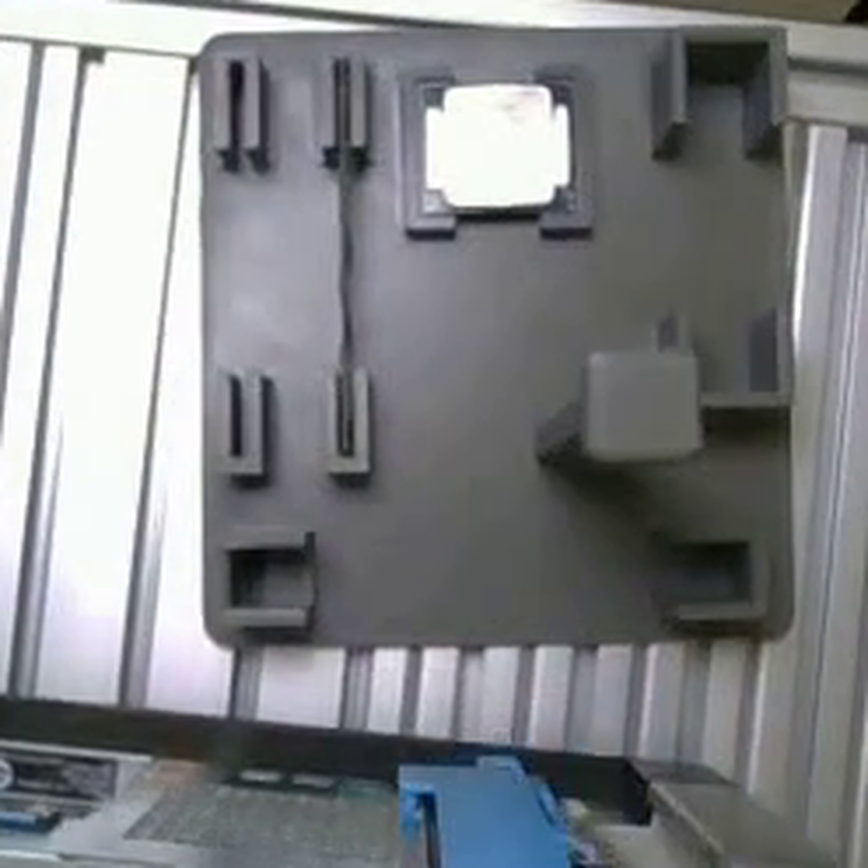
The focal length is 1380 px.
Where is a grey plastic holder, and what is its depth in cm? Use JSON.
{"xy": [495, 250], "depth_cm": 48.5}
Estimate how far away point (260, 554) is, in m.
0.471
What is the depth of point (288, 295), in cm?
48.4
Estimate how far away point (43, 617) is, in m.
0.486
